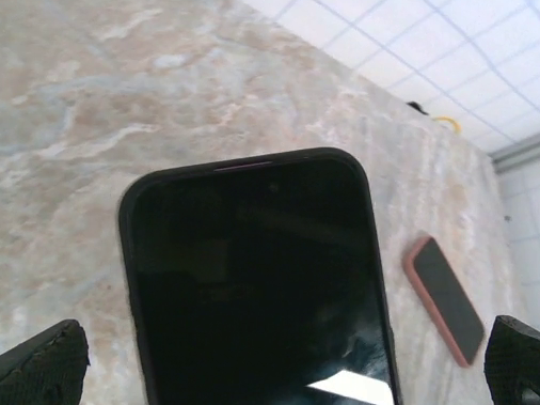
Operator: I need the actual distance from the black case at (259, 292) to point (186, 153), not the on-screen one.
Robot: 245 millimetres
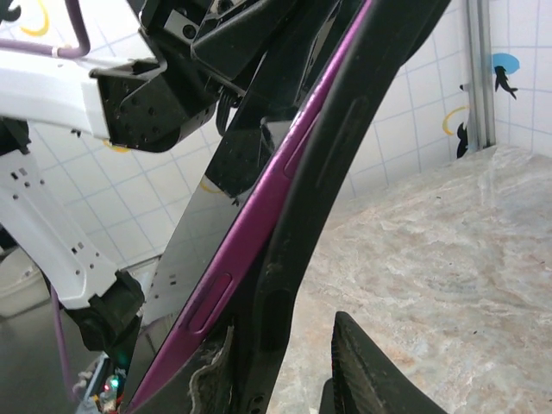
Operator: I need the actual distance from the black case at (345, 129) to point (366, 38), not the on-screen one.
Robot: 17 millimetres
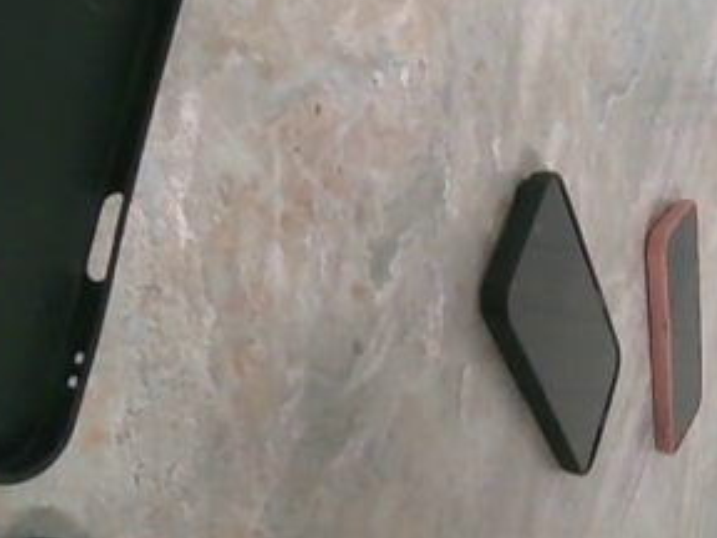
Operator: I need the actual distance from the red-edged phone at (673, 325) to the flat black phone at (556, 317), not the on-screen one.
Robot: 191 millimetres
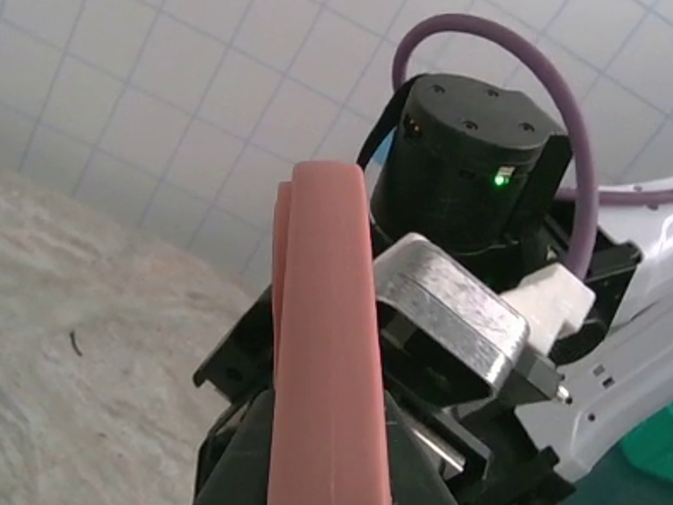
Operator: I need the actual distance from point (367, 399) to point (269, 475), not the on-screen one.
Robot: 13 millimetres
